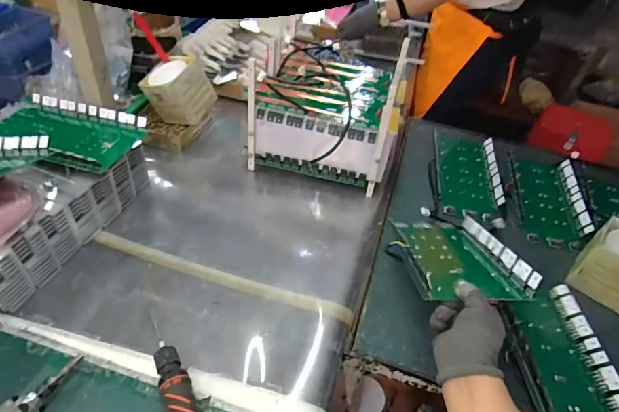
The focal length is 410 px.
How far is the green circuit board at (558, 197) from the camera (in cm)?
92.4
